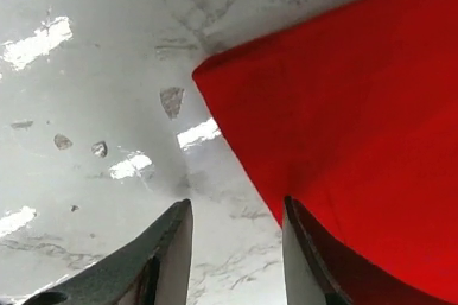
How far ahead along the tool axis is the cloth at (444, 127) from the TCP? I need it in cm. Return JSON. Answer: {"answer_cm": 2.3}
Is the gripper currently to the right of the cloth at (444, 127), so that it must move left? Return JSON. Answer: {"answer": false}
